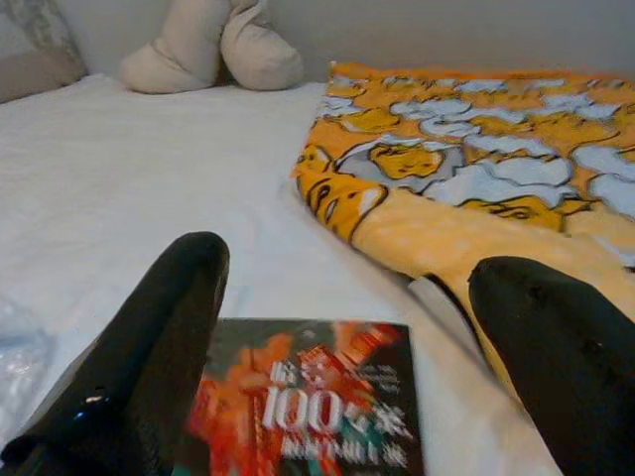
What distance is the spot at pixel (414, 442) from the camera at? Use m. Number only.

0.206

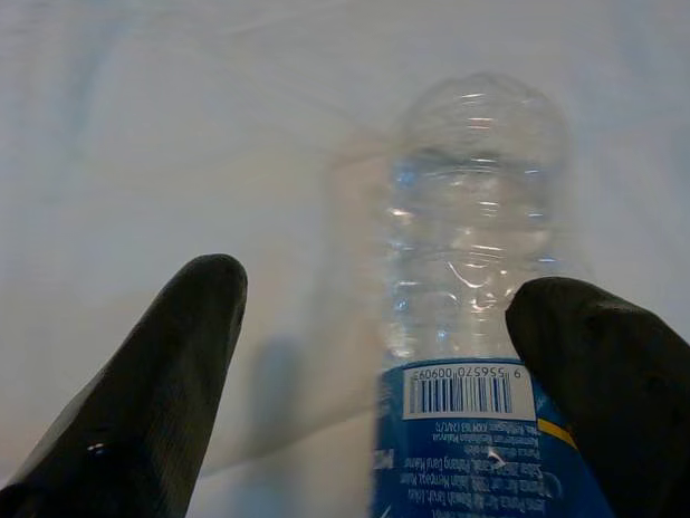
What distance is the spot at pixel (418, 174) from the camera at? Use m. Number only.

0.165

